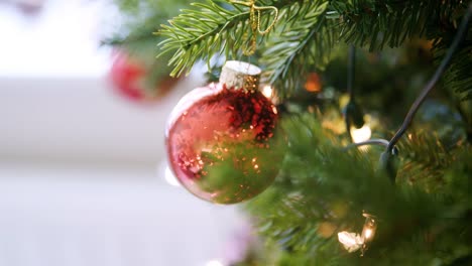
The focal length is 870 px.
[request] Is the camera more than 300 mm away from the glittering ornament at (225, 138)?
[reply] Yes.
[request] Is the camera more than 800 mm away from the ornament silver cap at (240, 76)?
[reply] No.
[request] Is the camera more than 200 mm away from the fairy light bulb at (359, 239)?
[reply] Yes.
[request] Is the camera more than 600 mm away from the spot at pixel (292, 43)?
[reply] No.
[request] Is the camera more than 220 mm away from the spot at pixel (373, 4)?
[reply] Yes.
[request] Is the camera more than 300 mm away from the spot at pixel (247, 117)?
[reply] Yes.
